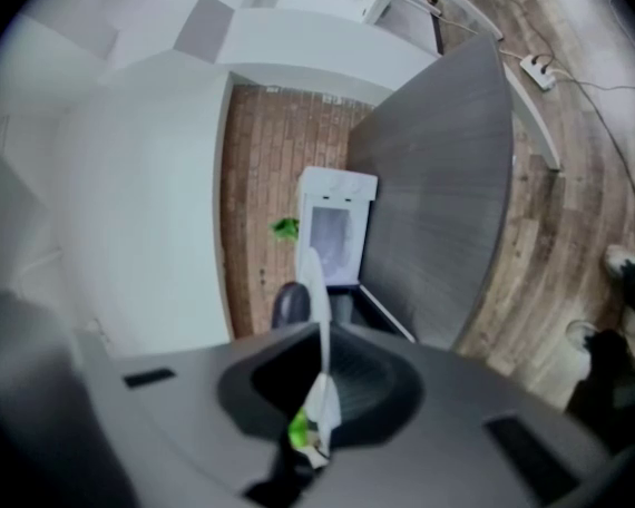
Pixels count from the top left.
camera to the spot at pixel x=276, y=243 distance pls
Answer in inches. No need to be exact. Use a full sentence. The range from the camera to the spot at pixel x=276, y=243 is 37 in.
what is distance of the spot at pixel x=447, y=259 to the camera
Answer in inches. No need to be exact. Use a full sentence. The z-distance from the camera to the spot at pixel x=447, y=259 is 11 in.
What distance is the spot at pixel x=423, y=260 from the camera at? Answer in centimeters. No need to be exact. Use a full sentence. Measured from the camera, the spot at pixel x=423, y=260 is 34 cm away.
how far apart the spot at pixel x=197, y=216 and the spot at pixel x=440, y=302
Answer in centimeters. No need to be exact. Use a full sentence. The segment joining the spot at pixel x=197, y=216 and the spot at pixel x=440, y=302 has a length of 96 cm.
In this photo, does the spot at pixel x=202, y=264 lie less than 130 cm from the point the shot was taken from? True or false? True.
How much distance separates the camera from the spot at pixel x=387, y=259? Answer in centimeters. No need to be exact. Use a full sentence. Seen from the camera, the spot at pixel x=387, y=259 lies at a depth of 49 cm.
